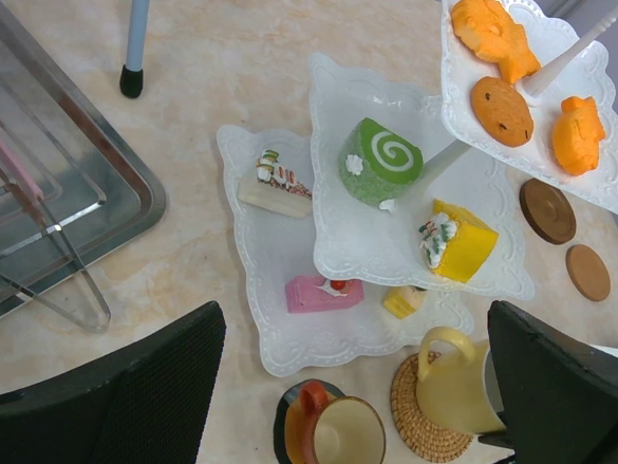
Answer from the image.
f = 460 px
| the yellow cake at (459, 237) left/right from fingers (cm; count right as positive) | 7.2 |
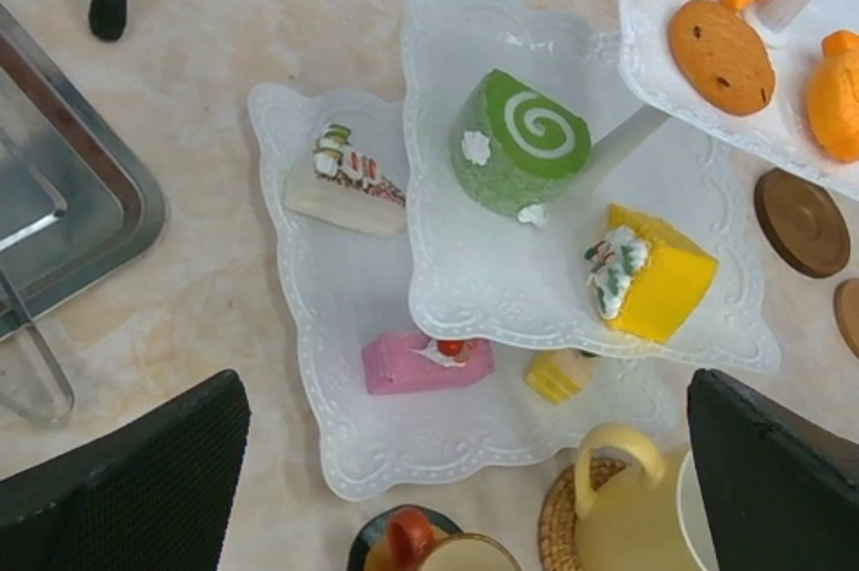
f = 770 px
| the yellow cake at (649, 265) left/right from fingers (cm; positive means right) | 7.6 |
